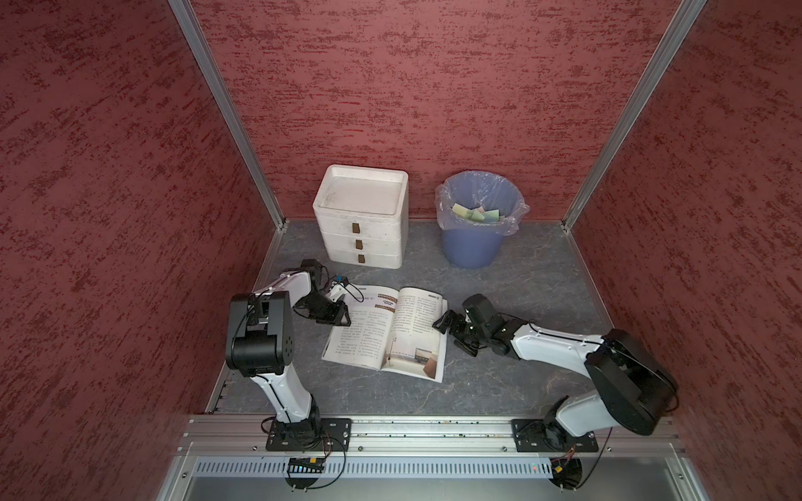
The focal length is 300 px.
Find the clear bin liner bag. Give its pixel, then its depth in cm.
(466, 189), 100.6 cm
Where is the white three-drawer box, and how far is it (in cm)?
(362, 214), 90.4 cm
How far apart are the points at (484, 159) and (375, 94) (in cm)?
41.7
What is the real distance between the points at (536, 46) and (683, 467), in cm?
109.7
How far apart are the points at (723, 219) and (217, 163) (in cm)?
126.8
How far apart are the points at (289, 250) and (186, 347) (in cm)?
46.6
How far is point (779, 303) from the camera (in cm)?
55.3
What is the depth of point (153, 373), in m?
0.657
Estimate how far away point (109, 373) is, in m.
0.566
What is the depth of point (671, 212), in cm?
78.1
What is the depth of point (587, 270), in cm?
114.5
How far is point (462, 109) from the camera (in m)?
0.906
